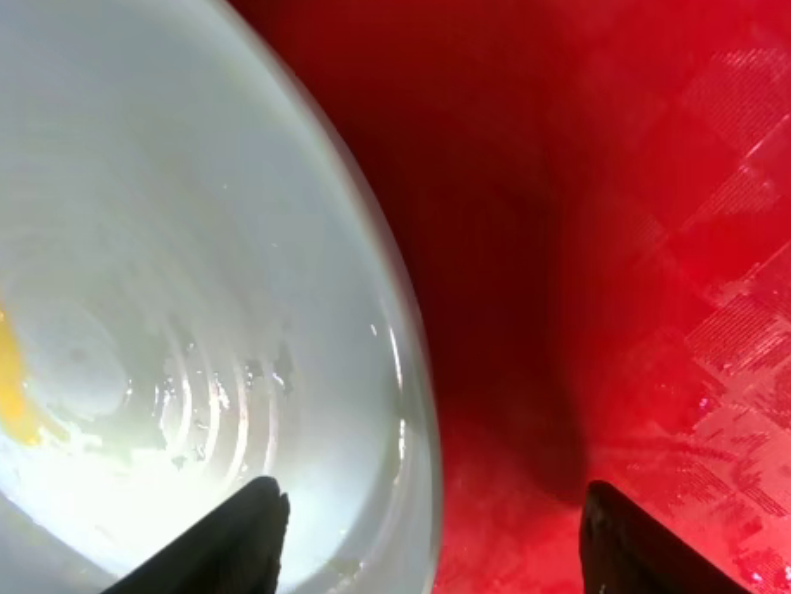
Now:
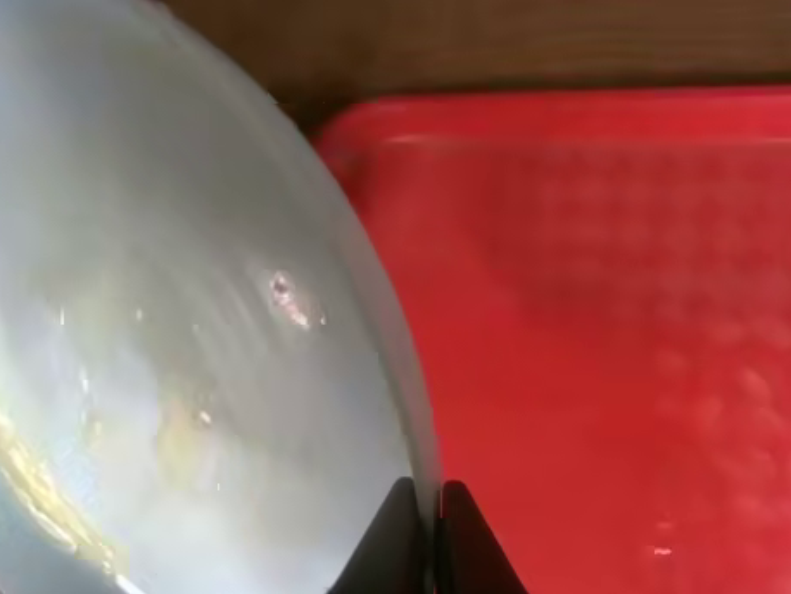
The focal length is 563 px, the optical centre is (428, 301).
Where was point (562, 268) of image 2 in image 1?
out of view
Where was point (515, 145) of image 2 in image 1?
out of view
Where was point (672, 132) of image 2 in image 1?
out of view
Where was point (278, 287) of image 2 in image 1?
moved
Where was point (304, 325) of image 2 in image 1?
moved
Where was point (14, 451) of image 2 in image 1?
out of view
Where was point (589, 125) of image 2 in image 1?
out of view
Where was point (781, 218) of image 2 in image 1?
out of view
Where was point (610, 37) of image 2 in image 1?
out of view
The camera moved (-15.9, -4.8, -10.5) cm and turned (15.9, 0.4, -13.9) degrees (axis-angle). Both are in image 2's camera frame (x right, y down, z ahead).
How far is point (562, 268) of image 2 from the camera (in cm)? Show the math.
Match in image 1: out of view, so can't triangulate
Depth ≈ 24.1 cm
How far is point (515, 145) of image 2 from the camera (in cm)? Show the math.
Match in image 1: out of view, so can't triangulate
Depth ≈ 24.9 cm
